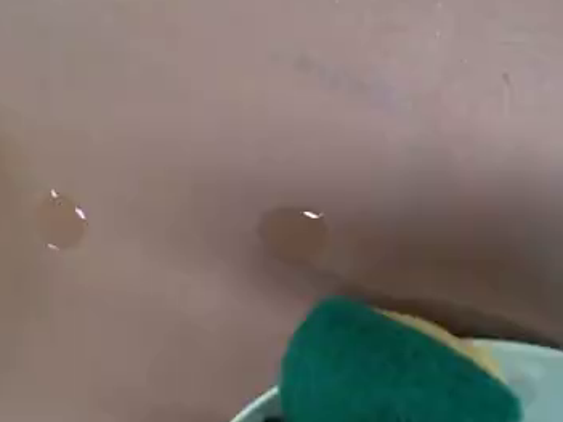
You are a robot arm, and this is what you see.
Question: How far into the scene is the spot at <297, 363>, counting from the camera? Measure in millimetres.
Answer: 128

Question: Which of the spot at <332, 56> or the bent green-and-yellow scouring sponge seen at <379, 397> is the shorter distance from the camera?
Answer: bent green-and-yellow scouring sponge seen at <379, 397>

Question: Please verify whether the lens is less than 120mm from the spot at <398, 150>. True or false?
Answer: false

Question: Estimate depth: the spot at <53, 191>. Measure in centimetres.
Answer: 19.7

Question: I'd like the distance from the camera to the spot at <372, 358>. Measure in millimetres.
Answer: 123

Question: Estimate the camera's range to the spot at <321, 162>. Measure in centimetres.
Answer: 16.8

